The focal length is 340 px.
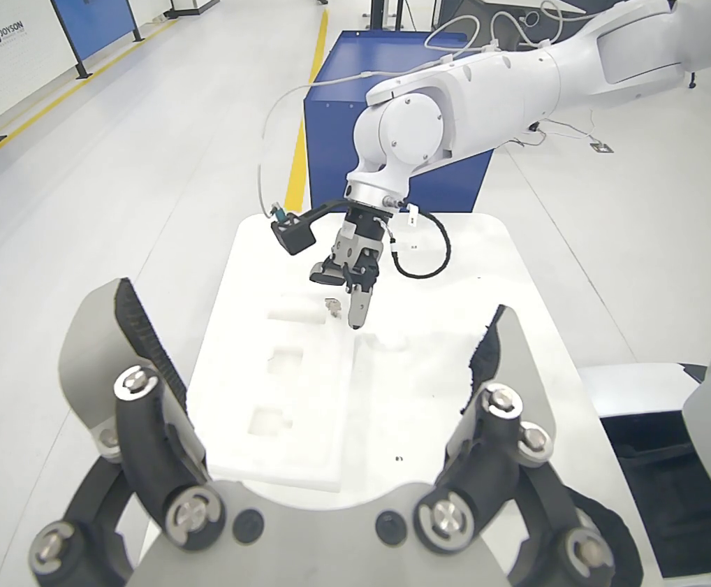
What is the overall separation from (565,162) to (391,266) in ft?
6.845

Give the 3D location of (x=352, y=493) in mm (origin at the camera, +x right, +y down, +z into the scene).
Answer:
(-4, 246, 409)

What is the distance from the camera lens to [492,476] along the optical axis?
7.2 centimetres

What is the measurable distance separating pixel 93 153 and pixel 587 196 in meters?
3.165

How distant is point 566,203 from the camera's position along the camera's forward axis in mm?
1889

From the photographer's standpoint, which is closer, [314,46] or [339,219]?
[339,219]

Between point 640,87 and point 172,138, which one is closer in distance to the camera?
point 640,87

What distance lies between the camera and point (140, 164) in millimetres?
2022

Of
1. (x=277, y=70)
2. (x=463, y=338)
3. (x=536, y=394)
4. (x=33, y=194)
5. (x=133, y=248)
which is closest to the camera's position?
(x=536, y=394)

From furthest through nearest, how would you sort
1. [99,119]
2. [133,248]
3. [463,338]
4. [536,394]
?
1. [99,119]
2. [133,248]
3. [463,338]
4. [536,394]

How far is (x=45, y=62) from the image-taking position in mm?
2679

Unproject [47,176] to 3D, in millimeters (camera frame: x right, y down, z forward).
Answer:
(-2032, -777, 1941)

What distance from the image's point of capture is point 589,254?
1.639m

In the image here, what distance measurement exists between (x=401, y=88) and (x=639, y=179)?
2421mm

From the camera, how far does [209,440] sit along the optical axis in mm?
409

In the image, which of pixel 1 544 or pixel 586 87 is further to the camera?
pixel 1 544

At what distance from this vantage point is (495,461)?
0.243 feet

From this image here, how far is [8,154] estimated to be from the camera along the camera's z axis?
213.4 cm

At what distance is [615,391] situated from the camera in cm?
79.9

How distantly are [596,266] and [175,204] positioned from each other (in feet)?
6.980

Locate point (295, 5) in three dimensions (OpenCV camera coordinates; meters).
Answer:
(-0.919, -4.474, 4.939)

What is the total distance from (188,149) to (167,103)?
94.2cm

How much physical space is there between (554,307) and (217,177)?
1.879 meters
